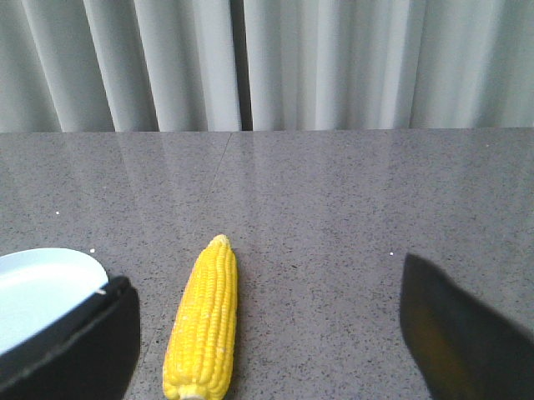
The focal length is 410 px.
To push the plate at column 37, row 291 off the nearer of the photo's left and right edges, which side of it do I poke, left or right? right
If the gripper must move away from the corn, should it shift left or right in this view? right
